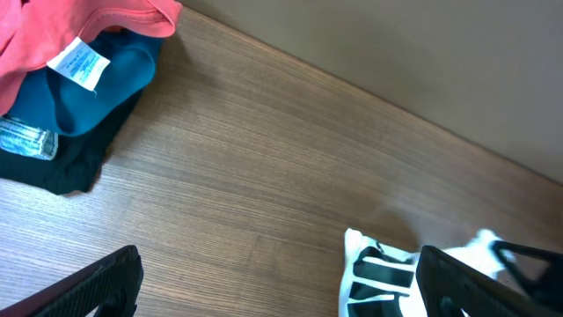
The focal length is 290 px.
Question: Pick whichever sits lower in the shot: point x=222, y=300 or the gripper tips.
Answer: Point x=222, y=300.

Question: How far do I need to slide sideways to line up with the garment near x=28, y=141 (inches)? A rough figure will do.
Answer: 10in left.

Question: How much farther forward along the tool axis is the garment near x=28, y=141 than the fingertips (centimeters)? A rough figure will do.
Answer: 18cm.

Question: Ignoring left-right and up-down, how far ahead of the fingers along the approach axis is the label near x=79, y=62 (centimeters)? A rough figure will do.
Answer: 19cm.

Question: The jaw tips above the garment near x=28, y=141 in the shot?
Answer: No.

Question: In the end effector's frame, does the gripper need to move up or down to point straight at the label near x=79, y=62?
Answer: Up.

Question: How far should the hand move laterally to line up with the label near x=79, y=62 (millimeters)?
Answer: 178mm left.

